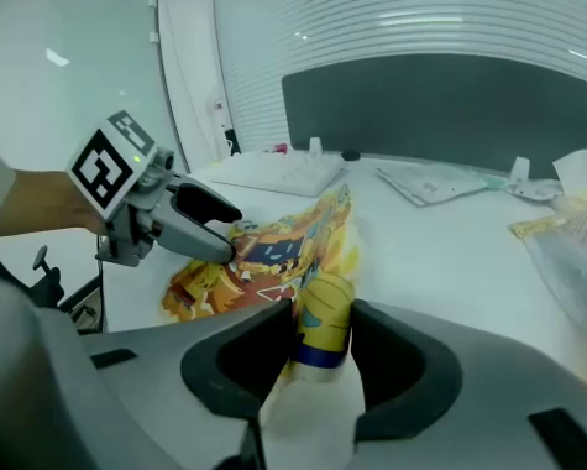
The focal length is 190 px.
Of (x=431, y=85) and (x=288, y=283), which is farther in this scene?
(x=431, y=85)

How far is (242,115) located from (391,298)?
2.781 feet

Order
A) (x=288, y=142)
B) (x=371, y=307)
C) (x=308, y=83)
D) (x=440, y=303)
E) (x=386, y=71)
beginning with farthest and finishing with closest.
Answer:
1. (x=288, y=142)
2. (x=308, y=83)
3. (x=386, y=71)
4. (x=440, y=303)
5. (x=371, y=307)

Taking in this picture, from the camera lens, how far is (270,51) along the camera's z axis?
45.3 cm

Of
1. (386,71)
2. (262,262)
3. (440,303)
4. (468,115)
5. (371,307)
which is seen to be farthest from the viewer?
(386,71)

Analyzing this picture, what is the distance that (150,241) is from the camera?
203 millimetres

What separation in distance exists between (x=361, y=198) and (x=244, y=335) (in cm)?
26.5

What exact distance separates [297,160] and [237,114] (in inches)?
21.30

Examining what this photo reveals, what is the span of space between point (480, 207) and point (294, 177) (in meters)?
0.32

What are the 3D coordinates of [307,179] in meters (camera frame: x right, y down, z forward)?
(0.023, -0.097, 0.317)

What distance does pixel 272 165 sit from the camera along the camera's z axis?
16.25 inches

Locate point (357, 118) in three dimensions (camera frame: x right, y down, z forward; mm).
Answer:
(160, -299, 400)

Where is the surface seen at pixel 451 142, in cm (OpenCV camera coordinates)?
(34.3, -19.4, 28.7)

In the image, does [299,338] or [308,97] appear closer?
[299,338]

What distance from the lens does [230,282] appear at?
18.3 centimetres

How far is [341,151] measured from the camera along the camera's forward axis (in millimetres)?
493

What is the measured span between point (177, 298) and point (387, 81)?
535mm

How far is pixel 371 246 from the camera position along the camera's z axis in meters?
0.19

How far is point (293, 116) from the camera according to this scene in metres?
0.52

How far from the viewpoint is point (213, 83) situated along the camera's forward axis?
4.550ft

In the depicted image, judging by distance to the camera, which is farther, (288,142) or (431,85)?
(288,142)

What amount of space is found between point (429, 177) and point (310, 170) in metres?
0.23

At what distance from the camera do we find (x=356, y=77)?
13.27 inches
